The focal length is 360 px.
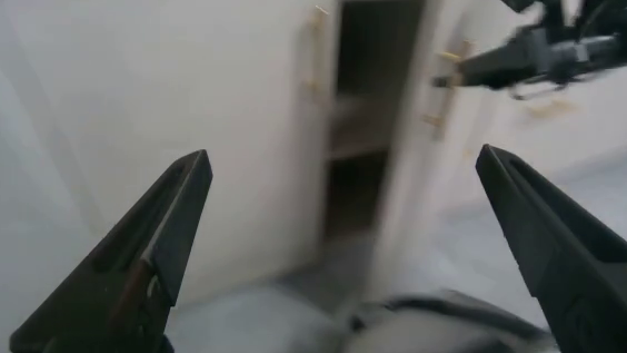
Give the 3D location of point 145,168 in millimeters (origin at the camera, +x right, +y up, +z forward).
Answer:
(-249, 12, 536)

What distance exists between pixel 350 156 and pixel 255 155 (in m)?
0.208

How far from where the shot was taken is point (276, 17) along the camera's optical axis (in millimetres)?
476

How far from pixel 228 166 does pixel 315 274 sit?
49.2cm

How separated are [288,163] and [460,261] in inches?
26.43

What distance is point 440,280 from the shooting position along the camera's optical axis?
996 mm

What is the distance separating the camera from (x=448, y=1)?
15.34 inches

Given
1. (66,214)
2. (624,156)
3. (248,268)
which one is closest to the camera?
(66,214)

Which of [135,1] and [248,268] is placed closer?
[135,1]

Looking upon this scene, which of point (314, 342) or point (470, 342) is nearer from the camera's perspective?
point (470, 342)

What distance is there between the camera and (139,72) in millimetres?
445

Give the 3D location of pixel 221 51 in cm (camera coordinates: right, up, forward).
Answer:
(-12.0, 16.3, 47.3)

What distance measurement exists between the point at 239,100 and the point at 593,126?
114.0cm

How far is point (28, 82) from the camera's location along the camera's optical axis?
397 millimetres

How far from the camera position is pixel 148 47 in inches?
16.92

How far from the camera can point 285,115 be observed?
22.91 inches

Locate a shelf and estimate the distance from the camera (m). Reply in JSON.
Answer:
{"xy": [354, 144], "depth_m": 0.707}

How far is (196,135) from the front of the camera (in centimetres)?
53.6
